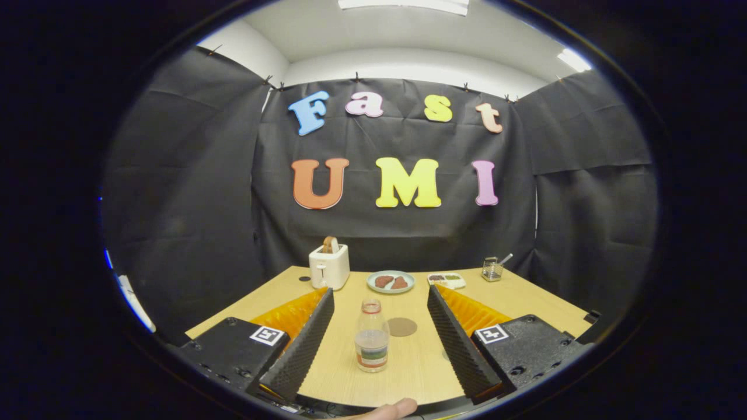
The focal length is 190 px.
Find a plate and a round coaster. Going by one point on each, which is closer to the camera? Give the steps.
Plate: pixel (393, 273), depth ≈ 84.8 cm
Round coaster: pixel (403, 325), depth ≈ 44.9 cm
Compare the depths: 44.9 < 84.8
Closer to the camera: round coaster
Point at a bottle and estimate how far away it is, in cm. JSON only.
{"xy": [372, 336], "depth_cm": 24.7}
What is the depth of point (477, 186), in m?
0.992
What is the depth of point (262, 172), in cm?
92.8
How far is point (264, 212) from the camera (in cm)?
95.9
